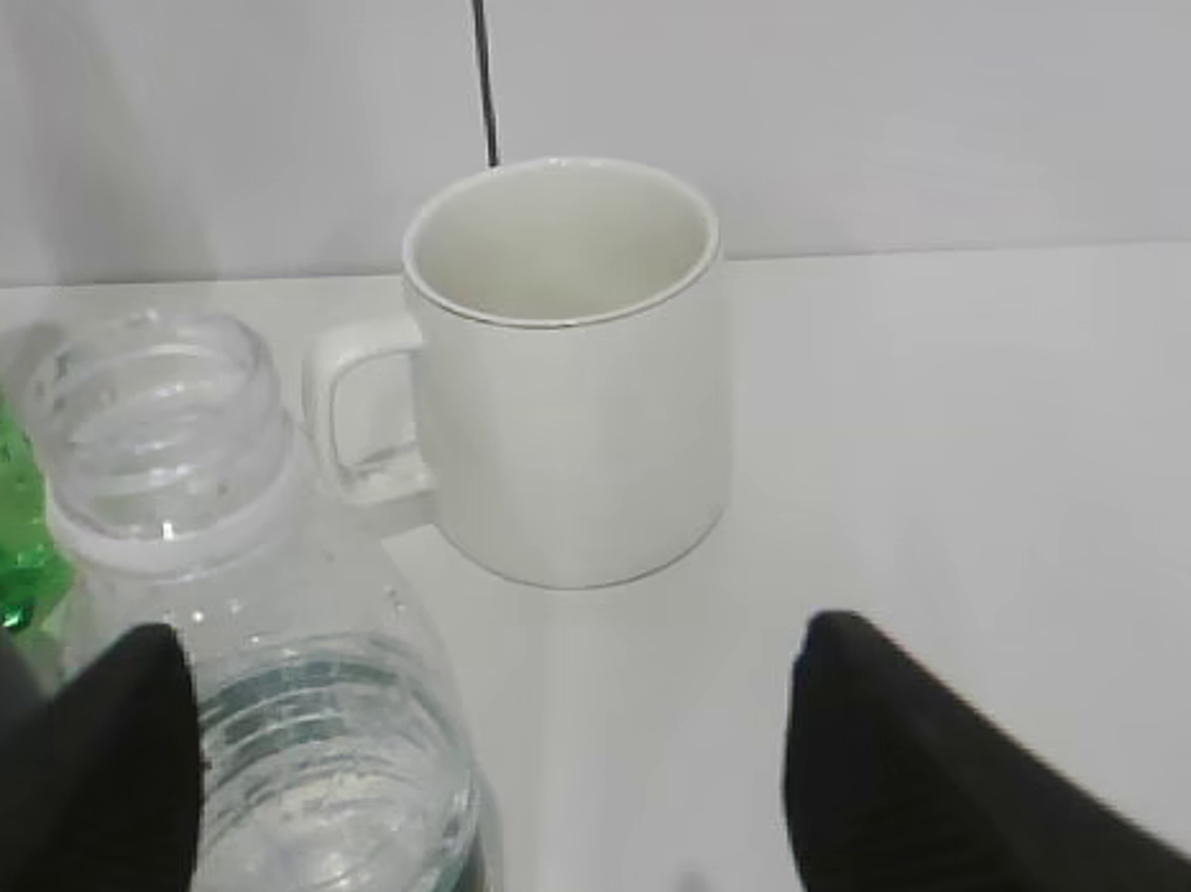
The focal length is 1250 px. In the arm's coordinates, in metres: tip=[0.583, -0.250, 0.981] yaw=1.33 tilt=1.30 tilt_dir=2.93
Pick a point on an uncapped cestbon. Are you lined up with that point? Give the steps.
Uncapped cestbon: pixel (313, 839)
Spot straight below the gripper: below the picture
Error right in the picture: about -0.030 m
Error up in the picture: about 0.021 m
Picture right, in the arm's axes = (cos(yaw), sin(yaw)) = (cos(1.33), sin(1.33)) = (0.238, 0.971)
Picture up, in the arm's axes = (-sin(yaw), cos(yaw)) = (-0.971, 0.238)
Move = error right * picture right + error up * picture up = -0.030 * (0.238, 0.971) + 0.021 * (-0.971, 0.238) = (-0.028, -0.024) m
New position = tip + move = (0.583, -0.250) + (-0.028, -0.024) = (0.555, -0.274) m
Length of the move = sqrt((-0.028)^2 + (-0.024)^2) = 0.037 m
Lined up (within 0.02 m)? 0.037 >= 0.02, so no
